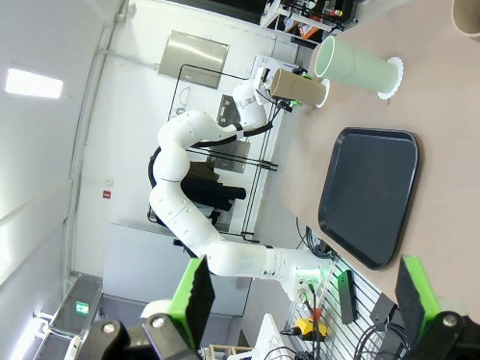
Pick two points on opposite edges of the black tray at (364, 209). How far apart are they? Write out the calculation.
Real size: about 26.2 cm
Edges: (353, 253), (382, 130)
Size in pixels = sqrt((382 - 353)^2 + (253 - 130)^2) = 126 px
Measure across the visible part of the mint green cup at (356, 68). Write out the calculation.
Real size: about 7.4 cm
Edges: (352, 85), (361, 50)
Size in pixels = sqrt((361 - 352)^2 + (85 - 50)^2) = 36 px
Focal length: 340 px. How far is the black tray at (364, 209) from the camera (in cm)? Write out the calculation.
Distance from the camera = focal length * real size / size in pixels = 340 * 26.2 / 126 = 70.7 cm
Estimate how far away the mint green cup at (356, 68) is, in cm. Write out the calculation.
Distance from the camera = focal length * real size / size in pixels = 340 * 7.4 / 36 = 69.9 cm
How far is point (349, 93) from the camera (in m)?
0.884
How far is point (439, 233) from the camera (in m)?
0.487
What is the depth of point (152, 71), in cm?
423.5
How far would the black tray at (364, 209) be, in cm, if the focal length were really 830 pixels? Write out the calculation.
Distance from the camera = focal length * real size / size in pixels = 830 * 26.2 / 126 = 172.6 cm
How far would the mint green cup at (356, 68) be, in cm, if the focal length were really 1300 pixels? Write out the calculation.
Distance from the camera = focal length * real size / size in pixels = 1300 * 7.4 / 36 = 267.2 cm
